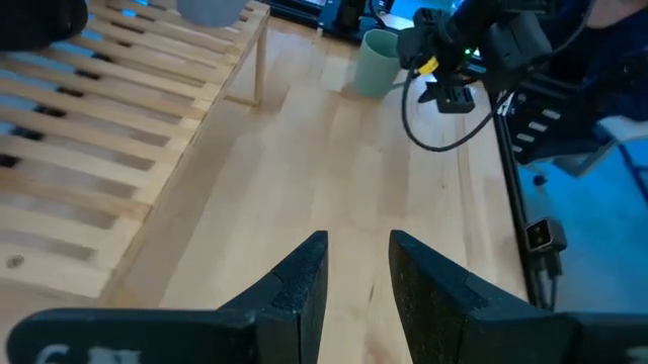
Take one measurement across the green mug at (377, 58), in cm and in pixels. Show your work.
Real size ≈ 12.2 cm
Edges: (377, 29), (377, 97)
Size in pixels = 97 - 29 = 68 px
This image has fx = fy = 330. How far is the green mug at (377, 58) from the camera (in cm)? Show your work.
Distance = focal length · real size / size in pixels = 330 · 12.2 / 68 = 59.2 cm
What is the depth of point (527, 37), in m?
0.37
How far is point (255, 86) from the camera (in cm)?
54.7
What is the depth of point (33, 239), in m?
0.22
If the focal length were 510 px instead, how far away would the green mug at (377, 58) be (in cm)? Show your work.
Distance = focal length · real size / size in pixels = 510 · 12.2 / 68 = 91.5 cm
